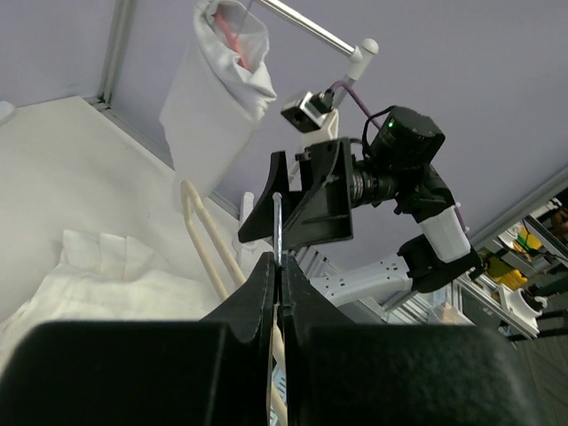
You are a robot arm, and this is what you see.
**Question:** What depth does the camera see the spot at 24,197 at? Use cm. No need to be exact.
**Answer:** about 67 centimetres

**Question:** Quick check: how far is the spot at 399,400 from the spot at 24,197? Use cm. No need to be exact.
**Answer:** about 82 centimetres

**Question:** Please determine whether the spot at 429,16 is closer to the camera than the spot at 399,400. Return a boolean.
**Answer:** false

